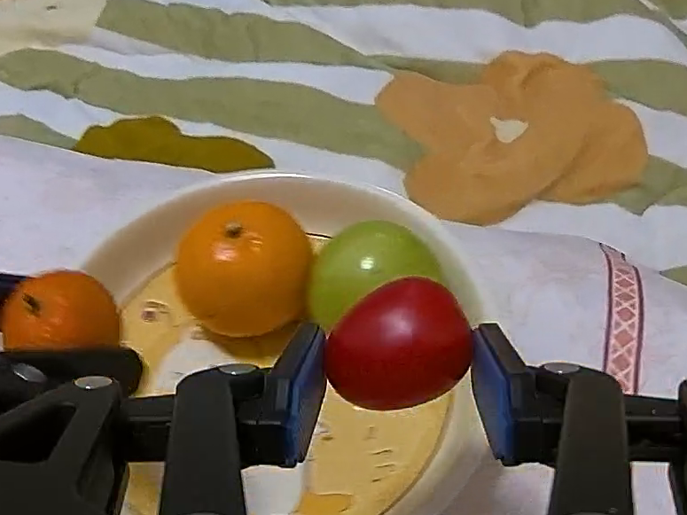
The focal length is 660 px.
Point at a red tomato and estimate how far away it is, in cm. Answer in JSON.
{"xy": [401, 347], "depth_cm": 13.3}
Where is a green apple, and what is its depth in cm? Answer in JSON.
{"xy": [366, 255], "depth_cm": 25.9}
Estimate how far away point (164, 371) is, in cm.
27.5
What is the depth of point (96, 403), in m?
0.085
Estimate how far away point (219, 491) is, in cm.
6.5
